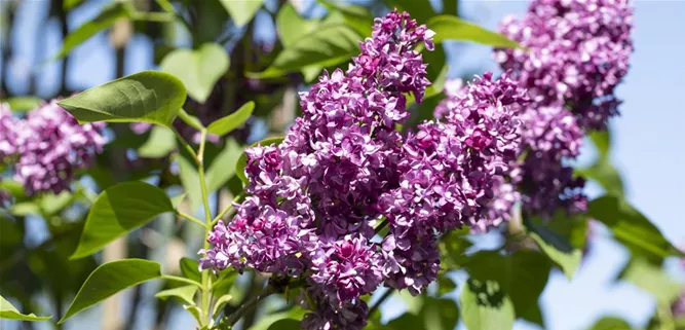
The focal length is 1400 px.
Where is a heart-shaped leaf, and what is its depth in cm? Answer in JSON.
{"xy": [130, 100], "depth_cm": 81.2}
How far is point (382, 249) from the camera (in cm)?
71.7
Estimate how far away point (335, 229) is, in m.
0.722
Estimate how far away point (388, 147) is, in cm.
73.3
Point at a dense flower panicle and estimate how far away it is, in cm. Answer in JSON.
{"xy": [450, 176], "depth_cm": 72.7}
